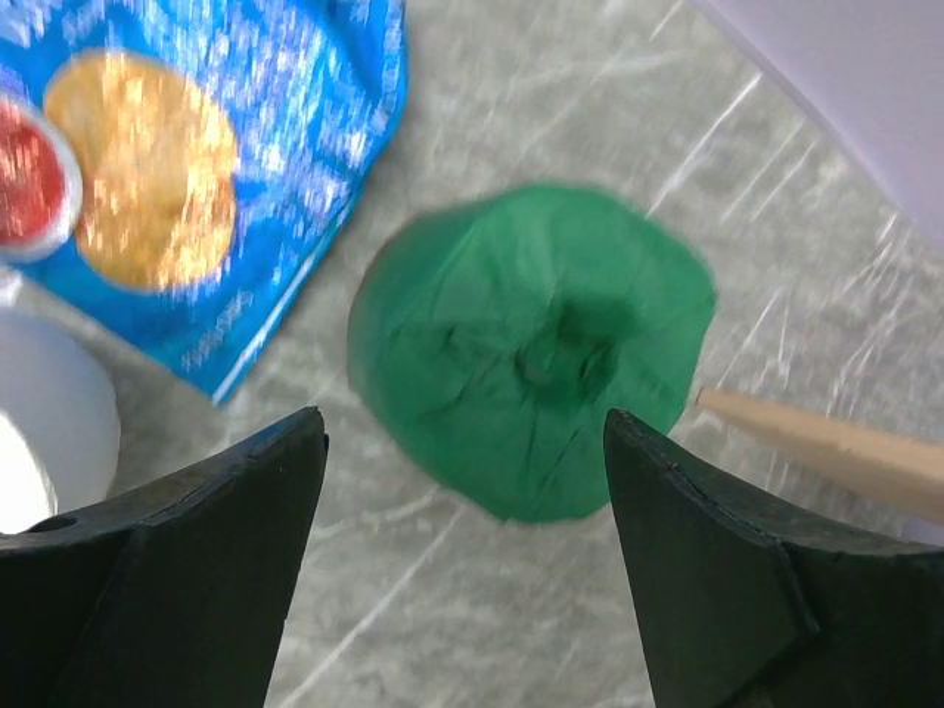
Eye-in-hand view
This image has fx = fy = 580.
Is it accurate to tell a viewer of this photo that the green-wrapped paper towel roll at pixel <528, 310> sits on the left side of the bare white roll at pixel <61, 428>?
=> no
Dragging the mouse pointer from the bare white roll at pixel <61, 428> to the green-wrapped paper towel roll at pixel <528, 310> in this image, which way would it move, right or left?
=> right
